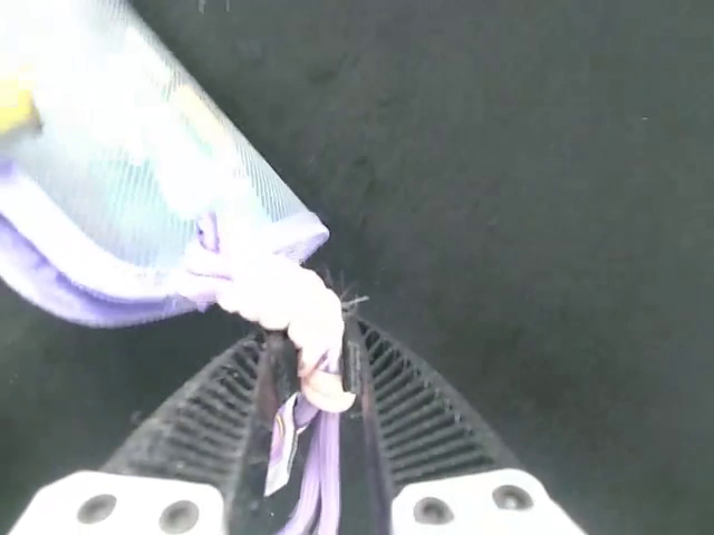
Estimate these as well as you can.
Work out how far point x=695, y=401 is from the camera's viewpoint. -> I'd estimate 11.0 inches.
Who's farther from the camera here, point x=404, y=419 or point x=580, y=475? -> point x=580, y=475
what is distance of point x=557, y=454 to the camera -> Close to 10.5 inches.
Give me the range from the camera to point x=498, y=250. -> Looks like 10.7 inches.
depth from camera for point x=280, y=110 -> Approximately 10.4 inches.
